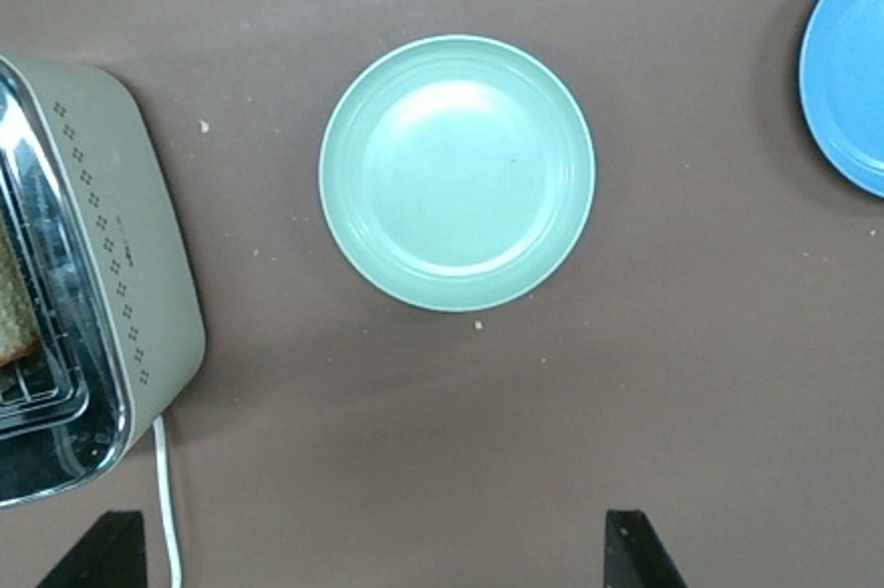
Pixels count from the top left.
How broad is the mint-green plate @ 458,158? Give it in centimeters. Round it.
20 cm

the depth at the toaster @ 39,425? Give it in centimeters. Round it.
42 cm

